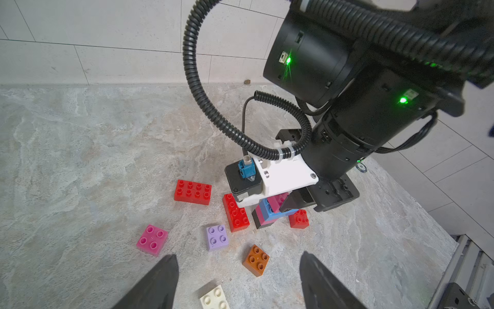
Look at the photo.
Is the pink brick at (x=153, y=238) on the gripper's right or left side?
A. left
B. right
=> A.
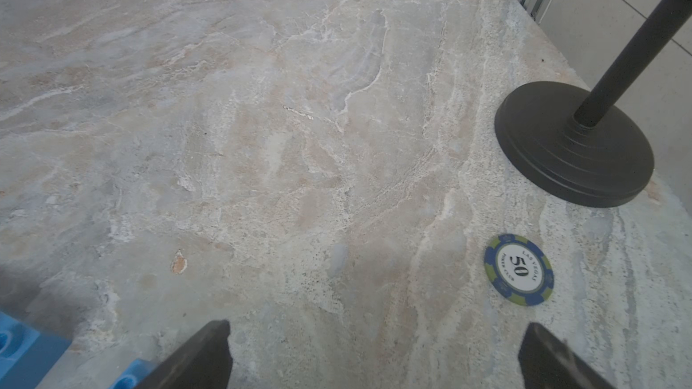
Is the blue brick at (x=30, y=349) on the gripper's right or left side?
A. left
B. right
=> A.
